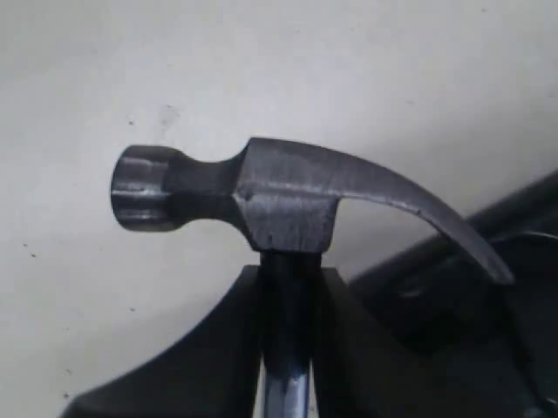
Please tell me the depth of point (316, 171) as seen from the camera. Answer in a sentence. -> The depth at point (316, 171) is 10.6 cm.
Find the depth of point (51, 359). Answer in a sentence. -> Point (51, 359) is at a depth of 20.8 cm.
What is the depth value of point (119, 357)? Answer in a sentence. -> Point (119, 357) lies at roughly 21.0 cm from the camera.
